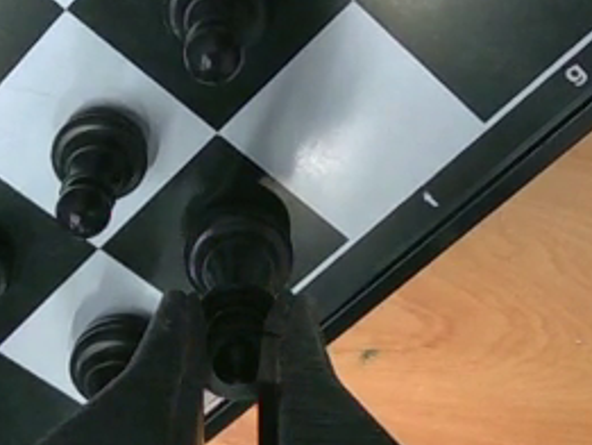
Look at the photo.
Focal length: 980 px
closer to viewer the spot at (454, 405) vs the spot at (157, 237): the spot at (157, 237)
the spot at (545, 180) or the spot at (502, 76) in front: the spot at (502, 76)
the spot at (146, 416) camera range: 94 millimetres
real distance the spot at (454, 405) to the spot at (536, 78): 89 millimetres
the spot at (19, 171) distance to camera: 165 millimetres
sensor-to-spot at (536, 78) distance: 159 millimetres
